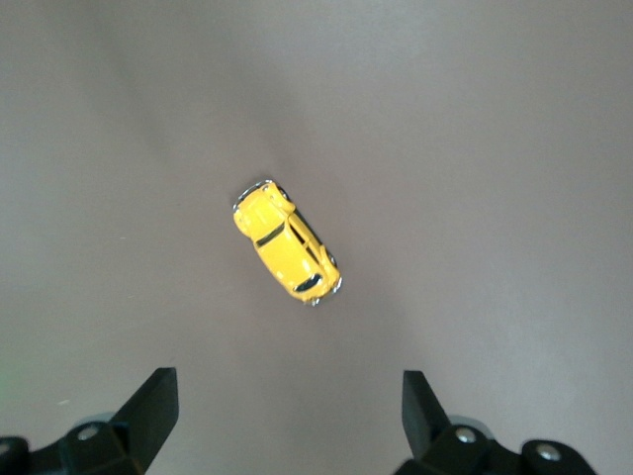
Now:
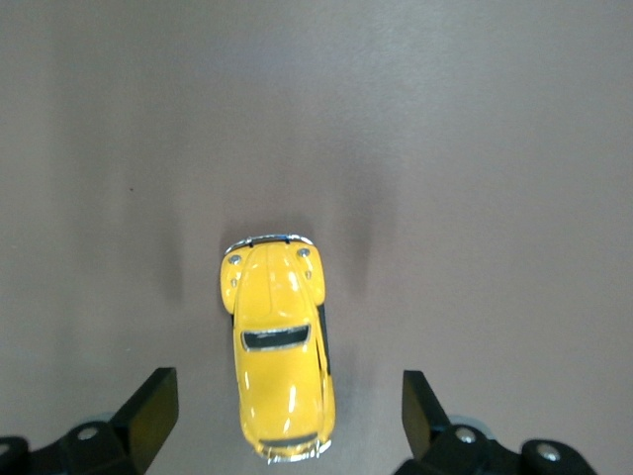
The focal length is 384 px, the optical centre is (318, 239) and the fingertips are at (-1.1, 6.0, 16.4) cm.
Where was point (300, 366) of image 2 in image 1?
[287, 242]
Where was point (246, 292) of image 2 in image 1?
[249, 222]
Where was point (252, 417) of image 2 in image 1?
[281, 278]
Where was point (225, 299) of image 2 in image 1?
[242, 230]
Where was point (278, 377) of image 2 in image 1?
[281, 252]
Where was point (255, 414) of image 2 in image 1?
[283, 275]
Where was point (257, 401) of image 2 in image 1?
[278, 269]
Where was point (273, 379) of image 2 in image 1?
[279, 254]
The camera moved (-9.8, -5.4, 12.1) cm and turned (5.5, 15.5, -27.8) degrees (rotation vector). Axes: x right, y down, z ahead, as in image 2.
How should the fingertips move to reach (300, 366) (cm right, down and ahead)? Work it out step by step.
In image 1: (287, 242)
Lens distortion: small
Corrected for the turn = (287, 242) rotated by (-5.5, -15.5, 27.8) degrees = (175, 237)
Shift in y = 237 − 366 = -129 px
Pixels from centre = 237 − 239 = -2 px
Depth = (focal length × move down − pixels from centre × move ahead) ÷ shift = (384 × (-5.4) − (-2) × 12.1) ÷ (-129) = (-2073.6 − (-24.2)) ÷ (-129) = -2049.4 ÷ (-129) = 15.9 cm
Right of the camera = (x − centre x) × depth ÷ focal length = (300 − 318) × 15.9 ÷ 384 = -0.7 cm
Down from the camera = (y − centre y) × depth ÷ focal length = (366 − 239) × 15.9 ÷ 384 = 5.3 cm
Offset = (right, down, depth) − fingertips = (-0.7, 5.3, 15.9) − (-1.1, 6.0, 16.4) = (0.4, -0.7, -0.5) cm
Between the fingers? yes
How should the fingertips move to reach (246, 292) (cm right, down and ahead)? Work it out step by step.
In image 1: (249, 222)
Lens distortion: small
Corrected for the turn = (249, 222) rotated by (-5.5, -15.5, 27.8) degrees = (147, 199)
Shift in x = 147 − 246 = -99 px
Pixels from centre = 147 − 318 = -171 px
Depth = (focal length × move right − pixels from centre × move ahead) ÷ shift = (384 × (-9.8) − (-171) × 12.1) ÷ (-99) = (-3763.2 − (-2069.1)) ÷ (-99) = -1694.1 ÷ (-99) = 17.1 cm
Right of the camera = (x − centre x) × depth ÷ focal length = (246 − 318) × 17.1 ÷ 384 = -3.2 cm
Down from the camera = (y − centre y) × depth ÷ focal length = (292 − 239) × 17.1 ÷ 384 = 2.4 cm
Offset = (right, down, depth) − fingertips = (-3.2, 2.4, 17.1) − (-1.1, 6.0, 16.4) = (-2.1, -3.6, 0.7) cm
Between the fingers? no
